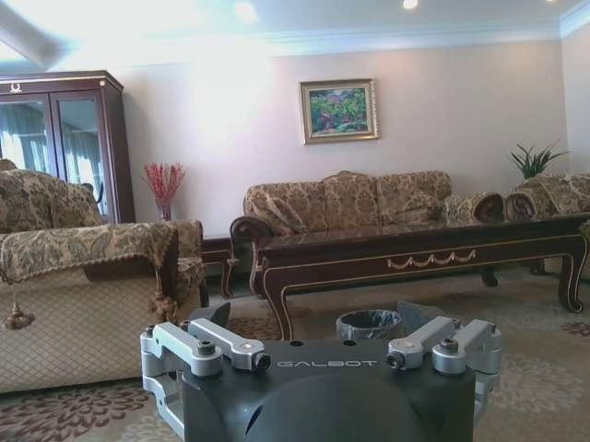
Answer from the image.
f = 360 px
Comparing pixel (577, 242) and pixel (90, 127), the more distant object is pixel (90, 127).
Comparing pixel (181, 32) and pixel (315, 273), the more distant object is pixel (181, 32).
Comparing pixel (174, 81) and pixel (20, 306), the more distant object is pixel (174, 81).
